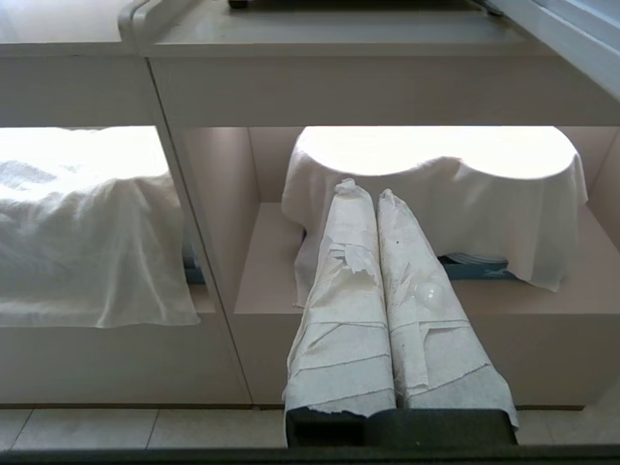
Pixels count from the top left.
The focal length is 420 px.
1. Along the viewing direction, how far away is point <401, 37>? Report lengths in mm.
459 millimetres
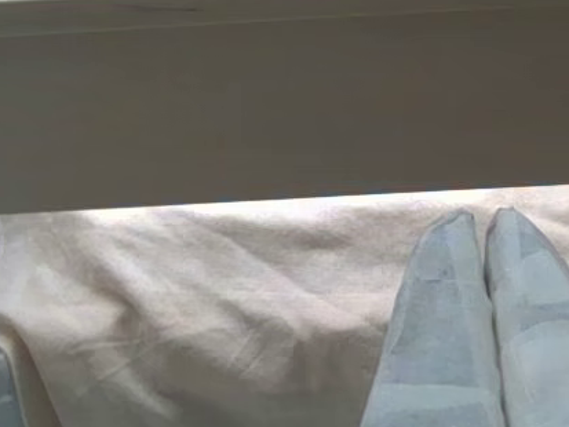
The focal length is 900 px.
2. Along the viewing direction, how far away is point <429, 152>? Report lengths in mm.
383 millimetres
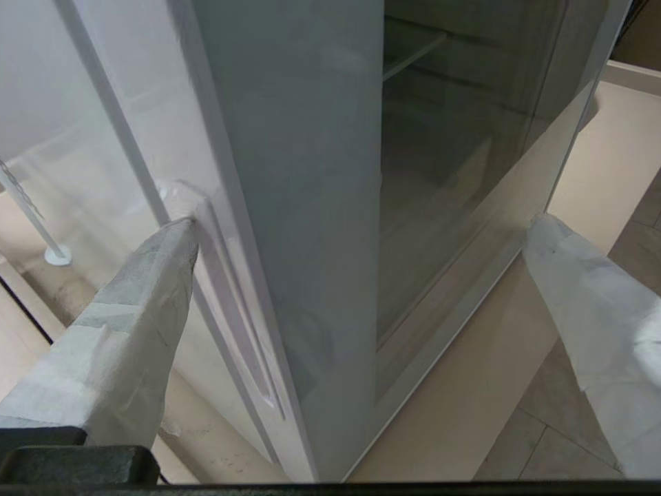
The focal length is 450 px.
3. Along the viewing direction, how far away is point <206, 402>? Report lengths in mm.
405 millimetres
